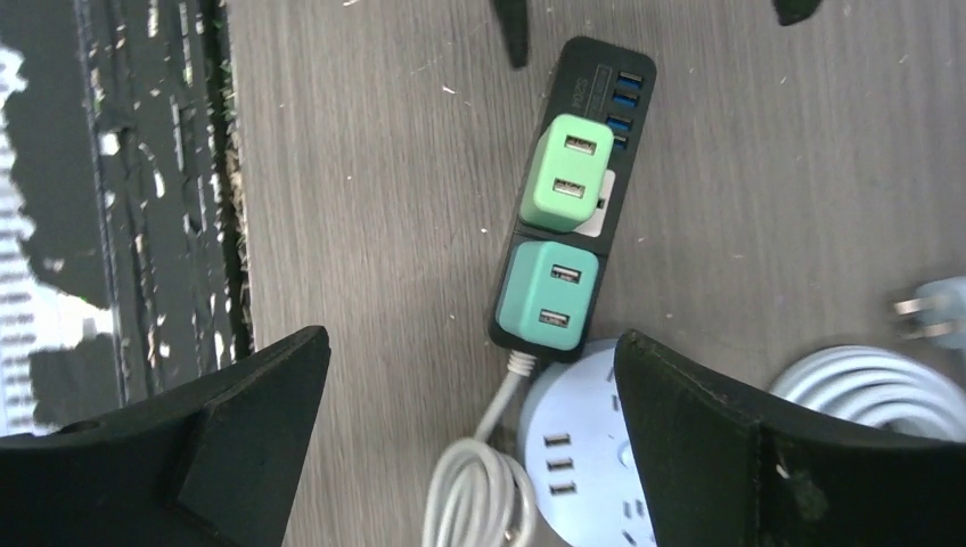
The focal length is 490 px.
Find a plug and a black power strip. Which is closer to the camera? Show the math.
Plug: at (551, 278), depth ≈ 19.2 cm
Black power strip: at (602, 88), depth ≈ 24.0 cm
Comparison: 19.2 < 24.0
Answer: plug
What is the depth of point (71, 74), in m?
0.26
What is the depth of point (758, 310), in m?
0.27
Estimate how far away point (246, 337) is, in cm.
26.4
